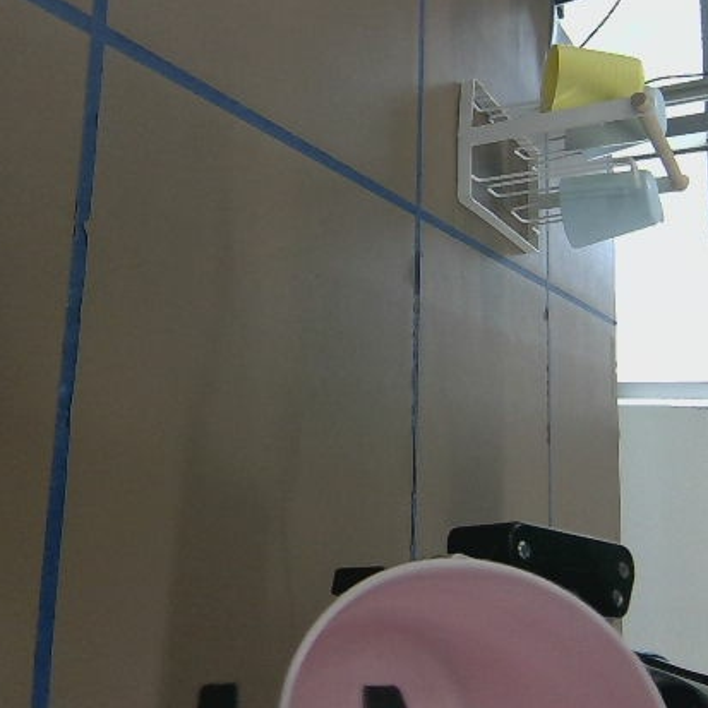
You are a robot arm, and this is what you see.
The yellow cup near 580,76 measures 52 mm across.
